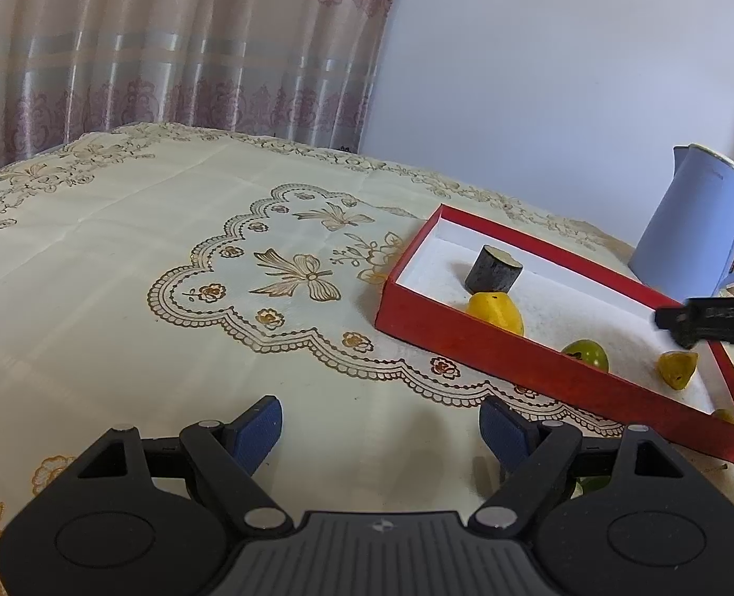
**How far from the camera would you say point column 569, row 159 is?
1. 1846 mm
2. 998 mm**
2

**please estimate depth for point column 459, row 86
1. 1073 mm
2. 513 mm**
1

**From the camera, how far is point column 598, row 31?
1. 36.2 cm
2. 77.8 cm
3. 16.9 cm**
2

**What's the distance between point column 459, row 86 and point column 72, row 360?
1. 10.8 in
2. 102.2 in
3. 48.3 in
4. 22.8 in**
3

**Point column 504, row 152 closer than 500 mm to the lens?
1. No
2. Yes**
1

